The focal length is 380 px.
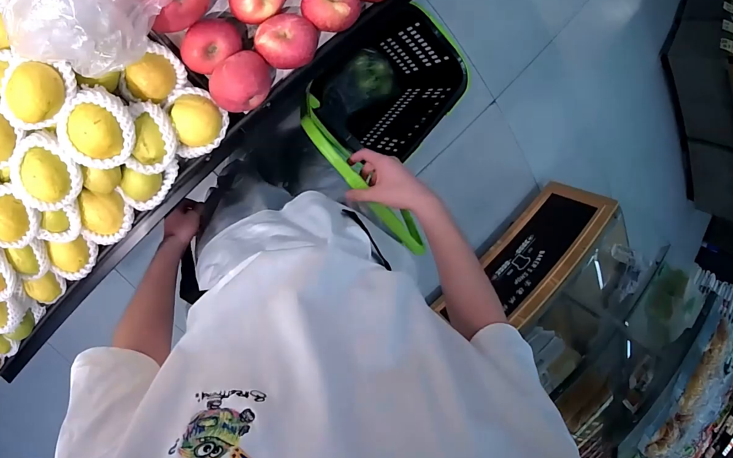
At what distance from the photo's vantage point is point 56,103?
275 mm

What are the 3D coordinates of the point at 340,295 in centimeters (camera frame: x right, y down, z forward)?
(-2.5, 6.7, 38.0)

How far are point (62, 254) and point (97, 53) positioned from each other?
0.30m

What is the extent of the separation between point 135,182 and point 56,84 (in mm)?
178

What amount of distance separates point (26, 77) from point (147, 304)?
0.34 metres

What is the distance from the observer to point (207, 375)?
0.28 m

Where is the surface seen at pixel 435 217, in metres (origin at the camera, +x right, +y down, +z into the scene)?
(0.104, -0.017, 0.551)

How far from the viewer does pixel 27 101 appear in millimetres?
244

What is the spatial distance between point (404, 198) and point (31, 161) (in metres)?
0.51

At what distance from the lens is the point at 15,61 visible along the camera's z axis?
9.44 inches

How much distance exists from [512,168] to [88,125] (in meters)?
1.82

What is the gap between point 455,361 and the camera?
1.124 ft

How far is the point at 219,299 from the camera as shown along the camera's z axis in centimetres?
36.0

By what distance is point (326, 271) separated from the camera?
1.343 ft

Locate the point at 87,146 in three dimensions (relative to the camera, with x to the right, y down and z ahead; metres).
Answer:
(-0.298, -0.094, 0.322)

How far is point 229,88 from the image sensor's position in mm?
409

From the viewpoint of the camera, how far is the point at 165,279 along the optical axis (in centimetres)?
50.6

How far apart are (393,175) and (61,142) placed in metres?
0.47
